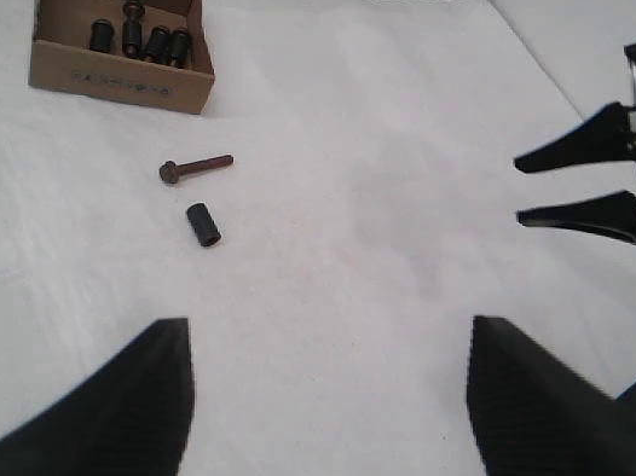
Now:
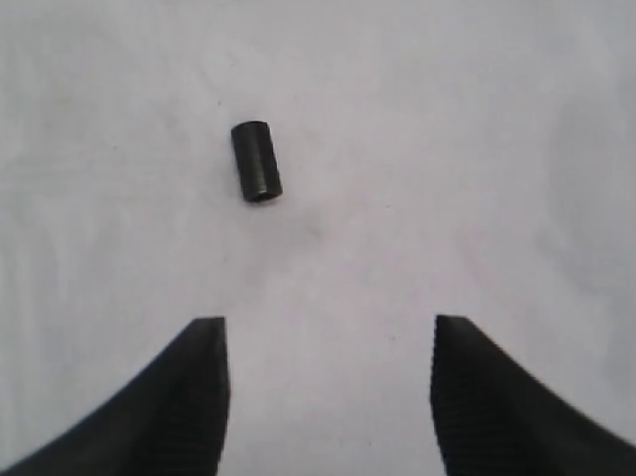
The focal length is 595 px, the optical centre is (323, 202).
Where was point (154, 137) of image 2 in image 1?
[146, 223]
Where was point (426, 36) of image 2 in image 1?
[284, 144]
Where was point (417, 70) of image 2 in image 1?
[283, 163]
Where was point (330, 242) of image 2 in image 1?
[254, 258]
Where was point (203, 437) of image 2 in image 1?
on the gripper
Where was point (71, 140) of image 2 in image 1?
[106, 233]
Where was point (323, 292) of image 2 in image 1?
[256, 284]
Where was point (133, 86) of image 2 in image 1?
[130, 202]
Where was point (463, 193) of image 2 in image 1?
[327, 221]
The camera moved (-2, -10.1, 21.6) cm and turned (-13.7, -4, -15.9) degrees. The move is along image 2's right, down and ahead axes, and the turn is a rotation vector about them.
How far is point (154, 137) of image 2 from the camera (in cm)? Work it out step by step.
Same point in image 1: (146, 223)
Lens distortion: small
Without the rotation = (146, 223) rotated by (13.7, 4, 15.9) degrees = (206, 37)
Parallax in y = 37 - 137 = -100 px
Pixels from centre = 37 - 202 = -165 px
Depth = (focal length · move down - pixels from centre · move ahead) / parallax = (595 · (-10.1) - (-165) · 21.6) / (-100) = (-6009.5 - (-3564)) / (-100) = -2445.5 / (-100) = 24.5 cm
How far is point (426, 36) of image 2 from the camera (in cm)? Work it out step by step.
Same point in image 1: (284, 144)
Lens distortion: small
Without the rotation = (284, 144) rotated by (13.7, 4, 15.9) degrees = (363, -7)
Parallax in x = 363 - 426 = -63 px
Pixels from centre = 363 - 323 = 40 px
Depth = (focal length · move right - pixels from centre · move ahead) / parallax = (595 · (-2) - 40 · 21.6) / (-63) = (-1190 - 864) / (-63) = -2054 / (-63) = 32.6 cm
